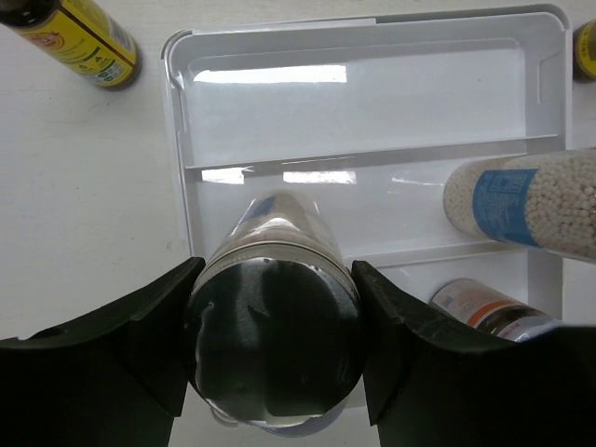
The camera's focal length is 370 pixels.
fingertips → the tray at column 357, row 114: 17.0 cm.
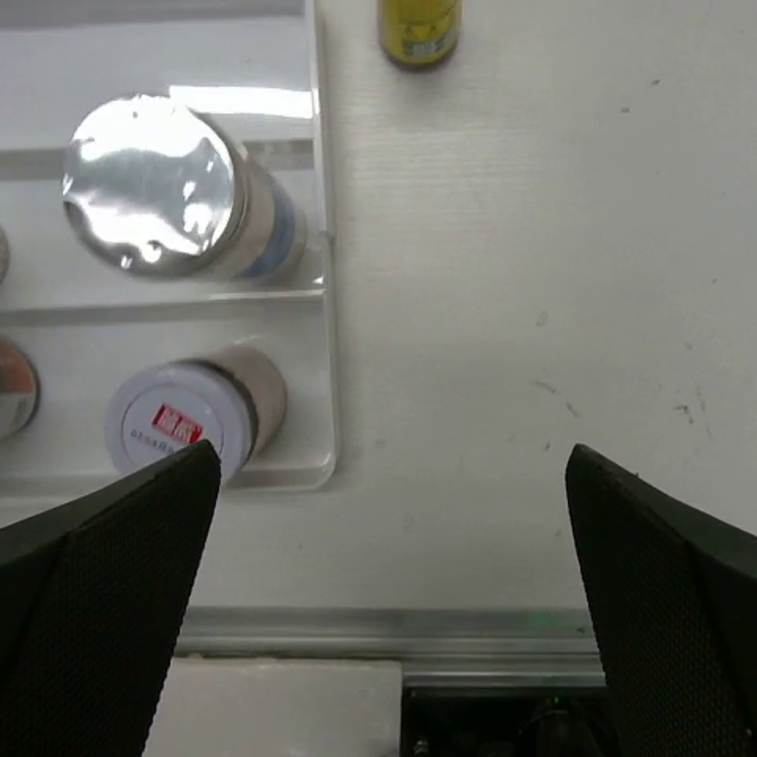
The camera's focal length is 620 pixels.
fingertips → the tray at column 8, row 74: 33.7 cm.
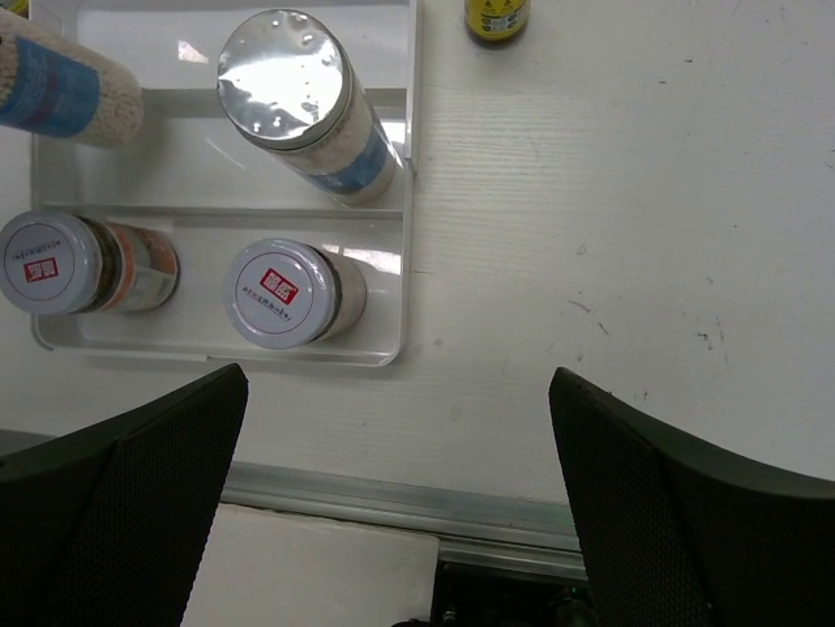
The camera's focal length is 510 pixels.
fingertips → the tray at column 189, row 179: 30.8 cm.
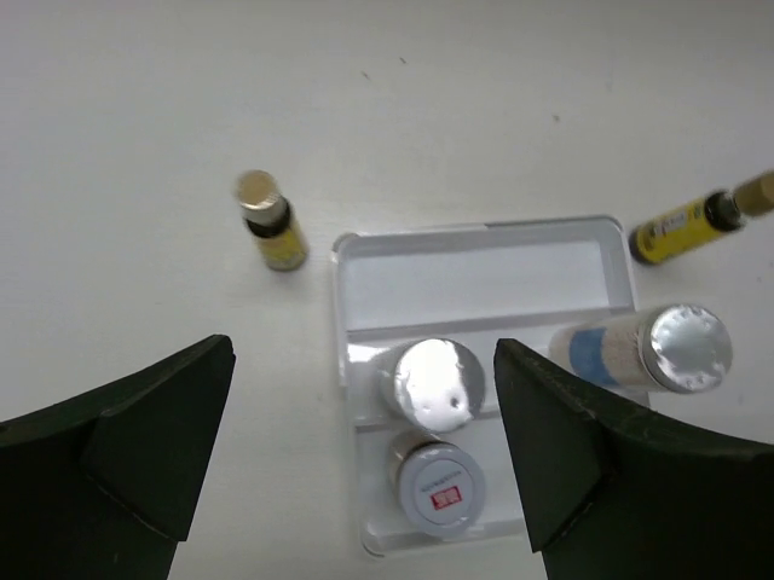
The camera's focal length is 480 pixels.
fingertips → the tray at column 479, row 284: 32.3 cm.
